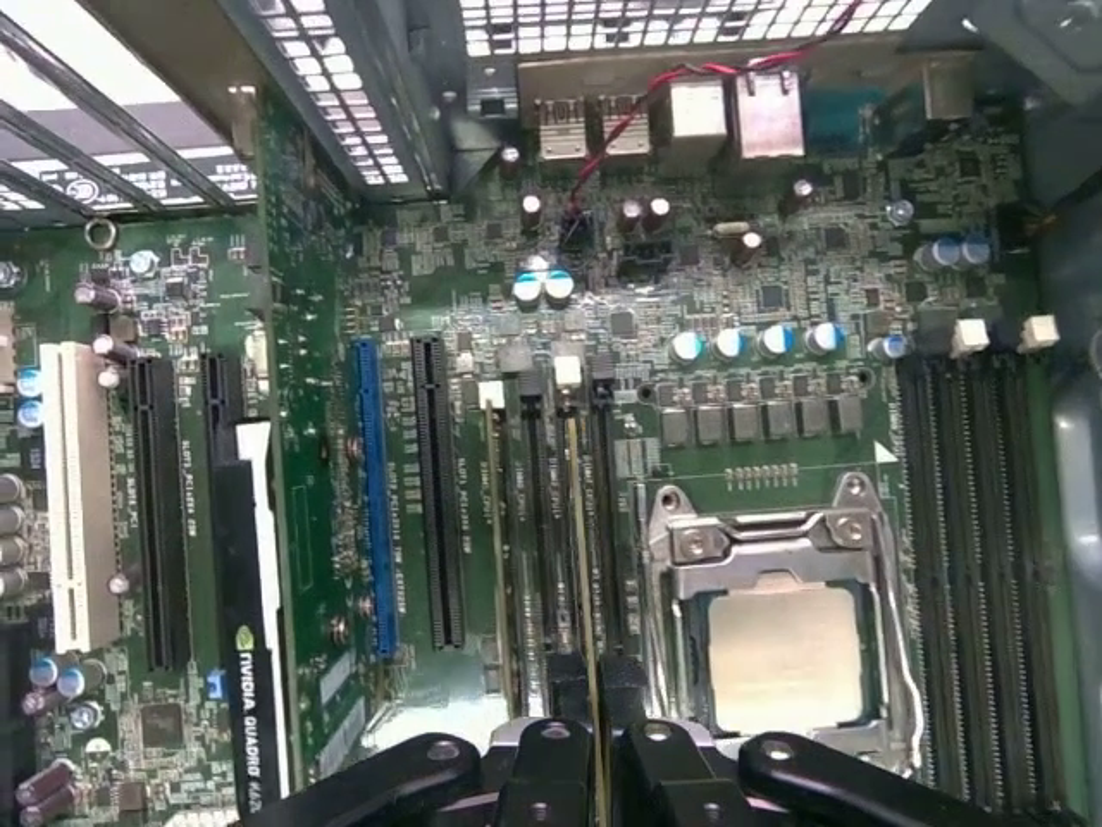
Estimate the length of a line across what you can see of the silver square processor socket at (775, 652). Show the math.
True span ≈ 4.3 cm
Edges: (709, 655), (859, 650)
Span in pixels = √((859 - 709)² + (655 - 650)²) = 150 px
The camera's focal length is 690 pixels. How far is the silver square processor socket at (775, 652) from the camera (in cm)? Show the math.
Depth = focal length × true span / span in pixels = 690 × 4.3 / 150 = 19.8 cm
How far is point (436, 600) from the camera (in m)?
0.20
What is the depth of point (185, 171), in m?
0.18
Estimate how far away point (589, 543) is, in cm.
19.9
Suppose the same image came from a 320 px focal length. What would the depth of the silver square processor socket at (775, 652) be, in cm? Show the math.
Depth = focal length × true span / span in pixels = 320 × 4.3 / 150 = 9.2 cm
